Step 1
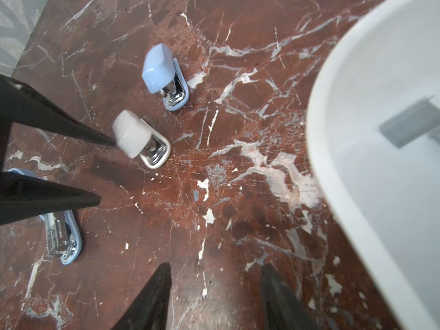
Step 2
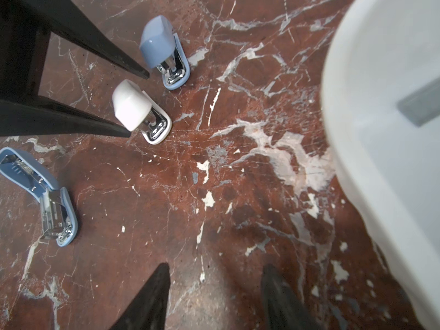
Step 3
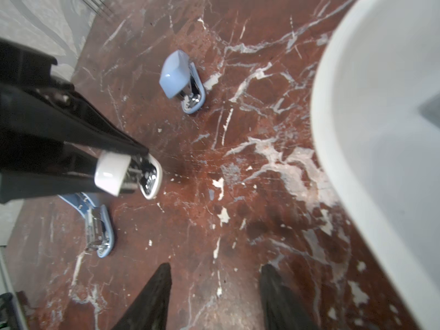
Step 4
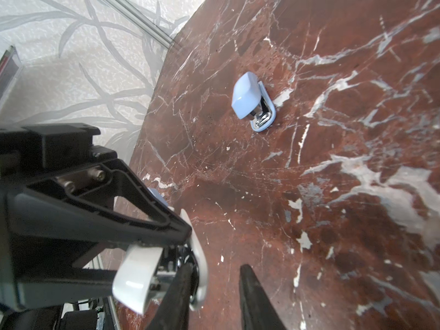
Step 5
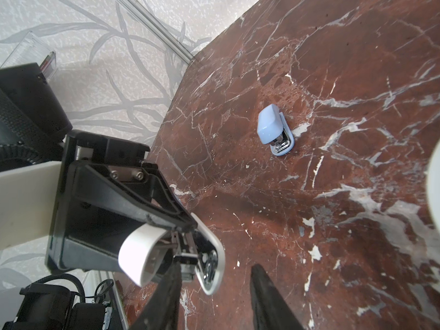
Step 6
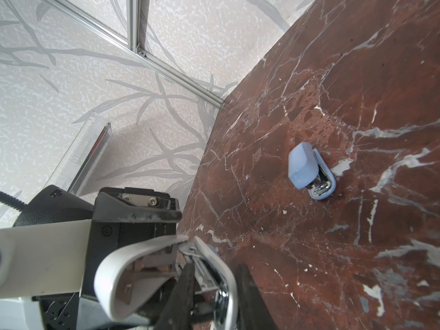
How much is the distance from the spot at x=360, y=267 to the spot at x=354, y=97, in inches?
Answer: 6.4 inches
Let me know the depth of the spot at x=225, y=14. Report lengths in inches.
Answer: 20.1 inches
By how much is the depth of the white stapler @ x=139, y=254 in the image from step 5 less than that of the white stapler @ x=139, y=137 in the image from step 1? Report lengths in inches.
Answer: 2.2 inches
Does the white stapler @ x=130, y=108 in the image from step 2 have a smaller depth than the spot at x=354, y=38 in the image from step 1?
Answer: no
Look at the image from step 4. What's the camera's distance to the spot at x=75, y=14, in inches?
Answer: 21.9 inches
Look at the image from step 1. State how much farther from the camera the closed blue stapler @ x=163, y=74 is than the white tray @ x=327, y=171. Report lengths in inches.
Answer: 3.7 inches
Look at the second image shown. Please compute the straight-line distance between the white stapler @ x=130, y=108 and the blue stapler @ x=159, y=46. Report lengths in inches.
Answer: 2.0 inches
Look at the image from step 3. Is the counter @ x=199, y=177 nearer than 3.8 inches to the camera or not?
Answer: no
